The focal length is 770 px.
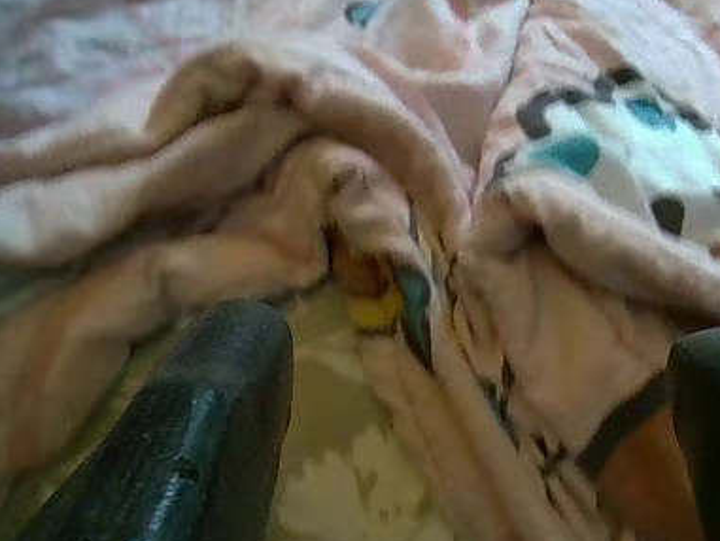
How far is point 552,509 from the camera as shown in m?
0.263

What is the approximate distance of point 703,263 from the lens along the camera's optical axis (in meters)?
0.253

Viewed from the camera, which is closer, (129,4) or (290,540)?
(290,540)

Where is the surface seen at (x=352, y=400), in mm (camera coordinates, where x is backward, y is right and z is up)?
(-302, -3, -52)

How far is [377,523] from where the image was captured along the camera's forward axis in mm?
296

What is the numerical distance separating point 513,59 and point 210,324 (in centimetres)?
32.3

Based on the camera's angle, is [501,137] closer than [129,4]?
Yes

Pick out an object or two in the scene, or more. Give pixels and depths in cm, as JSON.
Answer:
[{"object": "blanket", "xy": [443, 218], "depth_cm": 28.2}]

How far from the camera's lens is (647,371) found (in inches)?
10.26

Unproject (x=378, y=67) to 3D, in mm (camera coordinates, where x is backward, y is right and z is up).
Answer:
(-350, 9, 92)

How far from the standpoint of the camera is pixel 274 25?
0.429 metres

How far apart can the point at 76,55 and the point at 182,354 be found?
13.98 inches

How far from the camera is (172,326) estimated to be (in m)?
0.311

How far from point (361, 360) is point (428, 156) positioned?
0.084 m

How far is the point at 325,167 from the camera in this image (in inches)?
11.65

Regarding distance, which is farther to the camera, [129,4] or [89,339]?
[129,4]

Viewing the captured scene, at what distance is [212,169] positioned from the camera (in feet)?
1.007

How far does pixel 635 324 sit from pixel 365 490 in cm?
12.2
